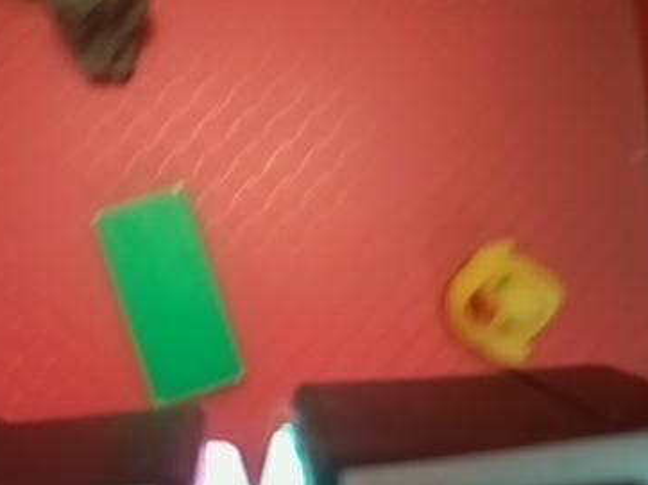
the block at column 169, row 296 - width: 30 millimeters
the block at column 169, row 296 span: 63 millimeters
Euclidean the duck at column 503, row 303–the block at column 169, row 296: 106 millimeters
